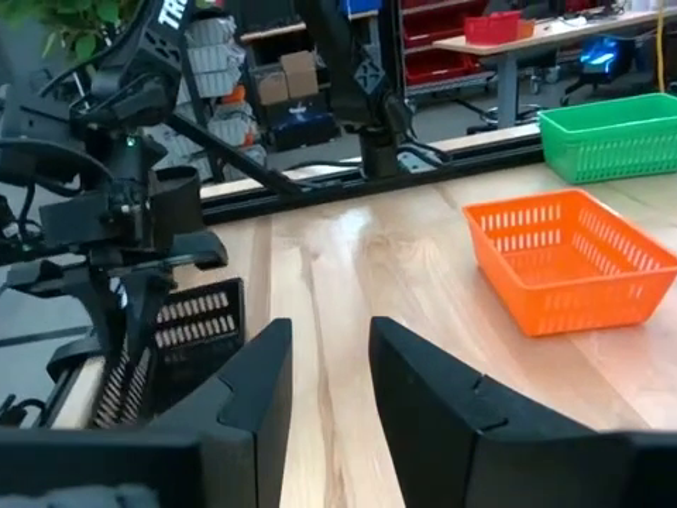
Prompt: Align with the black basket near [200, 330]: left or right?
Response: left

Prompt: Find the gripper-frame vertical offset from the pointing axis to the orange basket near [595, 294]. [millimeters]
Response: down: 80

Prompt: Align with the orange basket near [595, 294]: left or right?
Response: right

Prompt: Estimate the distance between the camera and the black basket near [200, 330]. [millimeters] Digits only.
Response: 419

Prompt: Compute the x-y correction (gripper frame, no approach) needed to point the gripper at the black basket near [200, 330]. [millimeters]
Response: left: 88; down: 154

